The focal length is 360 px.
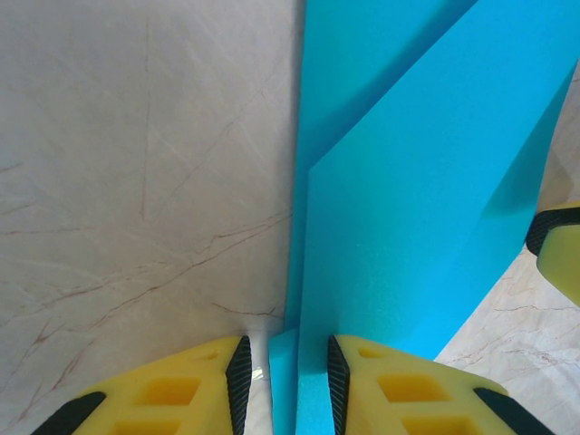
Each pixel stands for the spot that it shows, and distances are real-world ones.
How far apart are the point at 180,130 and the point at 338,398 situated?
0.228 feet

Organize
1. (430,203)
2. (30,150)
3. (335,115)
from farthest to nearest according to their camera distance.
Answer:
(430,203), (335,115), (30,150)

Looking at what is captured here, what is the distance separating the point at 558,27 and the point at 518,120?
0.026 metres

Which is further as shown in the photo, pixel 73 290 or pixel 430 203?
pixel 430 203

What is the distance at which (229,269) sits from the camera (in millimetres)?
83

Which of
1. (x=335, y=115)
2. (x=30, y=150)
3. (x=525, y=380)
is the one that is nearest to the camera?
(x=30, y=150)

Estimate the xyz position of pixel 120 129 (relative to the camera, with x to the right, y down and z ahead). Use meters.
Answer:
(-0.029, -0.016, 0.063)

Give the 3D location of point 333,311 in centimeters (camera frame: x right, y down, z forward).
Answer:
(1.4, 2.6, 9.9)

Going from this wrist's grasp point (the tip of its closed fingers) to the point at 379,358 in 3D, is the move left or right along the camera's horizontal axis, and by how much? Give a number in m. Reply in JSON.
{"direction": "right", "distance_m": 0.019}

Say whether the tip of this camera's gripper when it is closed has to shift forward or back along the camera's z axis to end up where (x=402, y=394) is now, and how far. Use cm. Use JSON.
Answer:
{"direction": "back", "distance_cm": 2.1}

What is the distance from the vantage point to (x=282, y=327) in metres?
0.096

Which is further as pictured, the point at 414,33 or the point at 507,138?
the point at 507,138

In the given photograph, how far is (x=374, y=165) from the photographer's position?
0.089 metres

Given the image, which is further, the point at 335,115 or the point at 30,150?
the point at 335,115

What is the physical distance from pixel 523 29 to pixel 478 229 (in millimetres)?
59

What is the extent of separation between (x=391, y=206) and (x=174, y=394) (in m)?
0.069

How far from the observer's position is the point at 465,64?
0.091 meters

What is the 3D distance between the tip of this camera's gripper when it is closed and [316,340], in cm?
1.1

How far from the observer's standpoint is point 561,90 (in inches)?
4.39

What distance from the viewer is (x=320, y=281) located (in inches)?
3.69

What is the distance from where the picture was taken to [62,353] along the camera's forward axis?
0.237ft

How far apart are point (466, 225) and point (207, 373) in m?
0.090

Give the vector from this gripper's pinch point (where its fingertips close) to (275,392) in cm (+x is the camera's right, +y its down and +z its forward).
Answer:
(-0.3, 1.5, 0.9)

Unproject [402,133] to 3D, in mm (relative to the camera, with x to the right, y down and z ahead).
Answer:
(30, -21, 90)

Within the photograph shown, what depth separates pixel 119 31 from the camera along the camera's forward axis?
0.058 m

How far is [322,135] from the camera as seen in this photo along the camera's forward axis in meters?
0.080

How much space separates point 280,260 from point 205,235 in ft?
0.068
